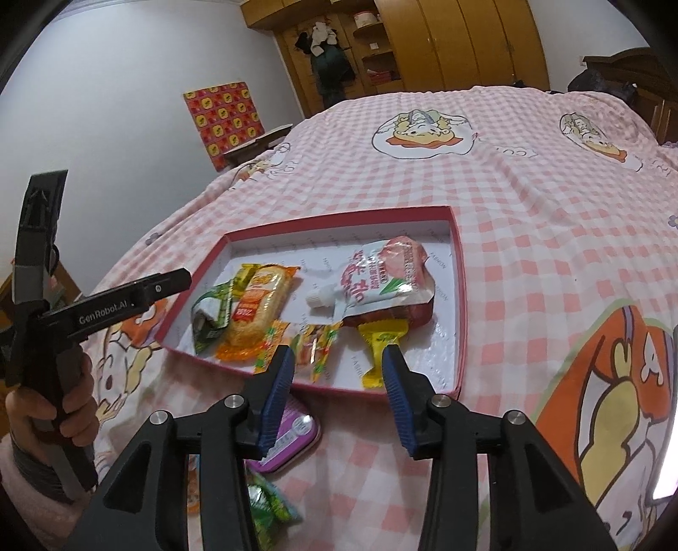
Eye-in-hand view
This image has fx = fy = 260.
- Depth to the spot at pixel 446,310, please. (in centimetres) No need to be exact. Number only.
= 18
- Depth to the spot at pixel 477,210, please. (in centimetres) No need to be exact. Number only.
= 26
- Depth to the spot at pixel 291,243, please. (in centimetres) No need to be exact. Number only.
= 30
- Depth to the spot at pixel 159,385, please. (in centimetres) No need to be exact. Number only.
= 22
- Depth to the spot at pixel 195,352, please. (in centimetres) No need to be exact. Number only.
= 23
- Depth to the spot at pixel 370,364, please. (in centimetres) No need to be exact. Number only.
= 17
